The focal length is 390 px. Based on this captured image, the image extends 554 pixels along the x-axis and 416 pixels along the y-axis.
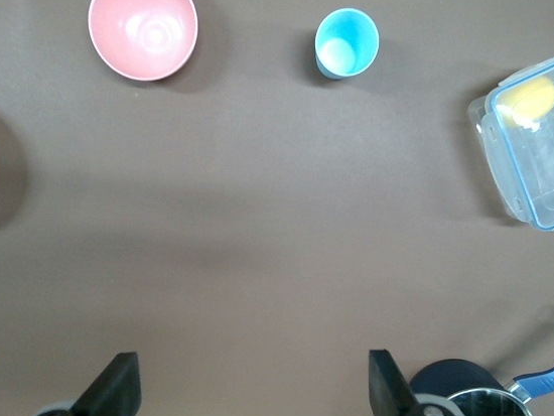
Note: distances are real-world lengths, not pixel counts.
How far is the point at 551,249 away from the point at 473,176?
16.9cm

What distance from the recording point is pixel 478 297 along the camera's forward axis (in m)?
0.592

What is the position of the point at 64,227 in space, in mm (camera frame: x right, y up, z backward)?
(-313, -28, -574)

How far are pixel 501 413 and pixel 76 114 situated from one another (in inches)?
29.16

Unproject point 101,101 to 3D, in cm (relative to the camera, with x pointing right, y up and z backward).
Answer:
(-24.7, 15.0, -55.0)

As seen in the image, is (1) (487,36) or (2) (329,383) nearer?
(1) (487,36)

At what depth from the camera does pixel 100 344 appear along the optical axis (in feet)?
1.969

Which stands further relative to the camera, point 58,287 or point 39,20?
point 58,287

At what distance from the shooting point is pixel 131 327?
1.954ft

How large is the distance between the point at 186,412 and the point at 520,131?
63.8cm

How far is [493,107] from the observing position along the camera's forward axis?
1.567ft

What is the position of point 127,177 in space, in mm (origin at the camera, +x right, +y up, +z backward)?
(-216, 44, -565)

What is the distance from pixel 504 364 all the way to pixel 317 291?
326mm

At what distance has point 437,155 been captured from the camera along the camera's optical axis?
22.06 inches

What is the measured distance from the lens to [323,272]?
0.586 m

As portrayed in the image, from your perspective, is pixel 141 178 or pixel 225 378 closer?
pixel 141 178

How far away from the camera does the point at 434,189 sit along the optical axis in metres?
0.568

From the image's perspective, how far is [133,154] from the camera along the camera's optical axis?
56.0 cm

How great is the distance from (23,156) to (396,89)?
1.769 feet

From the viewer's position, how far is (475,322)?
599mm

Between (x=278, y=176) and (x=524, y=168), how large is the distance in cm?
32.5
